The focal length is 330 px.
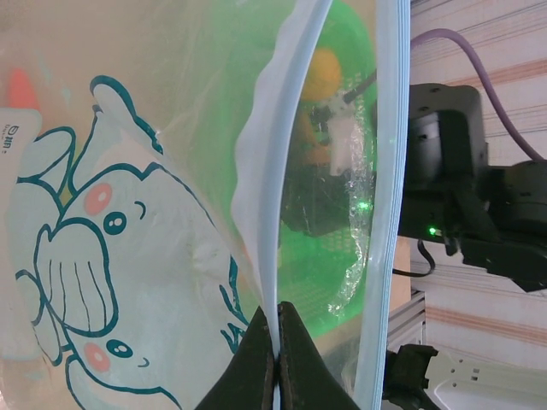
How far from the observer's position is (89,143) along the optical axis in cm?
24.9

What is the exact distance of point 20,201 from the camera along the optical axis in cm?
23.5

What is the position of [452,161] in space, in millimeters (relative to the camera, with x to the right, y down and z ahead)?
(122, -28, 221)

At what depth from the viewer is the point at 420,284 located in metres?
0.81

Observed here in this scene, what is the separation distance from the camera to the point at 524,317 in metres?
0.67

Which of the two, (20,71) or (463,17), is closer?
(20,71)

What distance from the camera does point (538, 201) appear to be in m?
0.22

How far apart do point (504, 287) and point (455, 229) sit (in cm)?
58.7

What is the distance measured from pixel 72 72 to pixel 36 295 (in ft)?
0.57

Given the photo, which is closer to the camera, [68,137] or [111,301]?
[111,301]

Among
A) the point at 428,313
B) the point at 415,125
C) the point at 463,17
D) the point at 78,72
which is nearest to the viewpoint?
the point at 415,125

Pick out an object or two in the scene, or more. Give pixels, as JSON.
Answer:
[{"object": "zip-top bag", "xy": [128, 256]}, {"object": "zipper", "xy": [263, 222]}]

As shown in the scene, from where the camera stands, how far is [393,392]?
494 millimetres

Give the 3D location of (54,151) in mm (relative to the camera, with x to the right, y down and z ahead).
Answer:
(-162, -38, 248)

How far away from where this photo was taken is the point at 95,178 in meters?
0.24

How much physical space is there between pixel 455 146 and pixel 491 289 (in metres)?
0.64

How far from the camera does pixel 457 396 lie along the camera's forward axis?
44.0cm

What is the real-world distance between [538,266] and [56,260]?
1.056 feet
